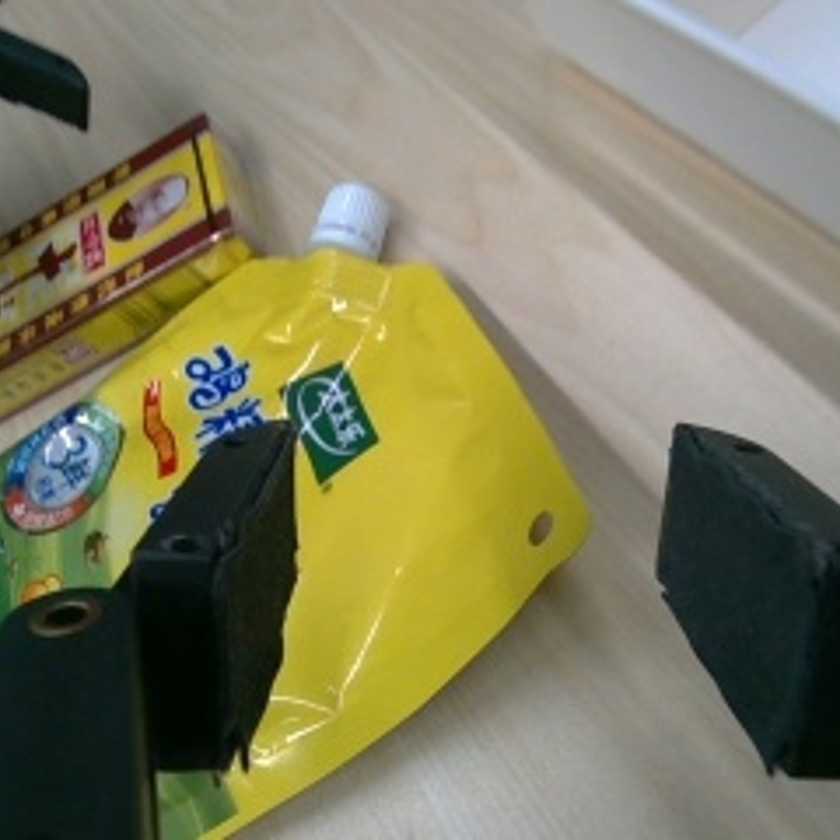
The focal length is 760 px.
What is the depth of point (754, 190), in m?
0.19
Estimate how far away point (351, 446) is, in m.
0.19
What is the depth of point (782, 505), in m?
0.08
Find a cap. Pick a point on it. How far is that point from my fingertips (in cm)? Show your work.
Where the fingertips would meet: pixel (465, 478), depth: about 11.2 cm
Cap: pixel (351, 222), depth: about 21.5 cm
Ahead = object depth - fingertip depth = 21.5 - 11.2 = 10.3 cm
Right of the fingertips: about -2.4 cm
Down from the fingertips: about -6.5 cm
Distance = sqrt(ahead^2 + right^2 + down^2) = sqrt(10.3^2 + (-2.4)^2 + (-6.5)^2) = 12.4 cm
